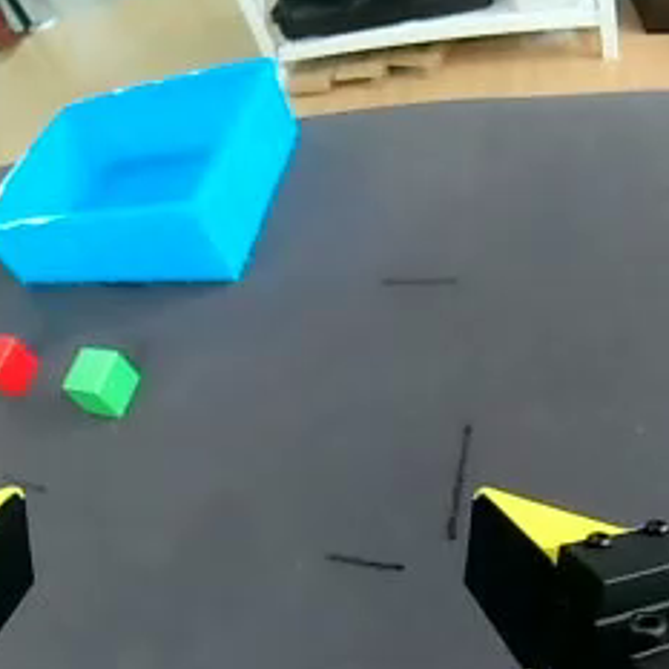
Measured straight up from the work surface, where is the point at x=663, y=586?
18.0 centimeters
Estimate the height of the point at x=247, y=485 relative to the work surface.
0.0 centimeters
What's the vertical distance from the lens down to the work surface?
26.8 centimeters
